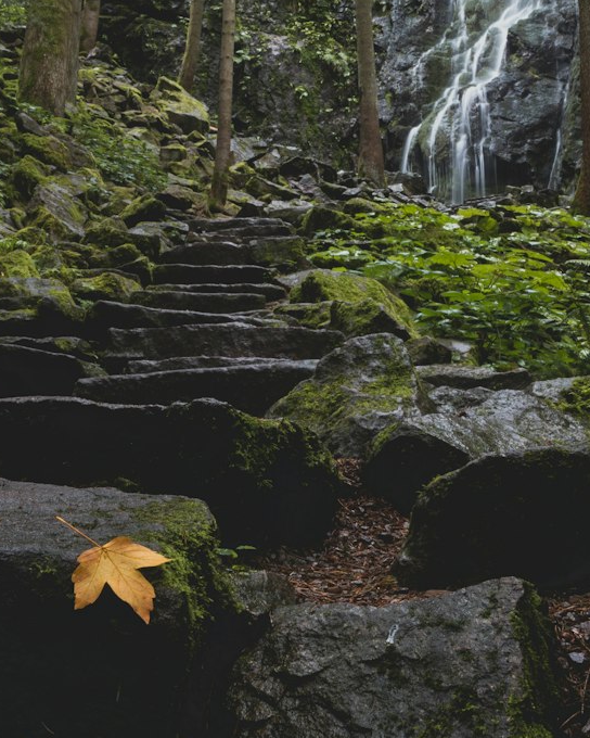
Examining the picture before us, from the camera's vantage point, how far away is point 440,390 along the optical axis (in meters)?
3.80

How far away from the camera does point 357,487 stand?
10.3ft

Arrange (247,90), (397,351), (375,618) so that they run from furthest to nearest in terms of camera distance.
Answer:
(247,90) → (397,351) → (375,618)

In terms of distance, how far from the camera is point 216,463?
8.59ft

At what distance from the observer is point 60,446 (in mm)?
2668

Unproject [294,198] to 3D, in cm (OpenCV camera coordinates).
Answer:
(-1, -236, 1112)

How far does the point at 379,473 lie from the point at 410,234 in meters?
4.38

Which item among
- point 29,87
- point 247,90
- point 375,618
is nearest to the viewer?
point 375,618

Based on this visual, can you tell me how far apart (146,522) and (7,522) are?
0.30 meters

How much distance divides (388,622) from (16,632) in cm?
82

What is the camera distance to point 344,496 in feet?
10.1

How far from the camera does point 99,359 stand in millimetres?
4066

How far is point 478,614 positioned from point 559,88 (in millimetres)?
16495

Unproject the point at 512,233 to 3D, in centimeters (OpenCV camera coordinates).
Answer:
(201, -125, 749)

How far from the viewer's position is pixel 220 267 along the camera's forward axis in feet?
20.2

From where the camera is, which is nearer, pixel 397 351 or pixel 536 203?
pixel 397 351

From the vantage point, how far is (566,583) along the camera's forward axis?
2.37 meters

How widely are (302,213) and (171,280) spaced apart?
3086 mm

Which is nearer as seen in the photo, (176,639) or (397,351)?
(176,639)

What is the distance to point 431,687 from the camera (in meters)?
1.79

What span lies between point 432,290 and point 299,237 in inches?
64.9

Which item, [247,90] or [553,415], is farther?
[247,90]

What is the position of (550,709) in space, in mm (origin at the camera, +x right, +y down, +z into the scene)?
(548, 723, 1829)
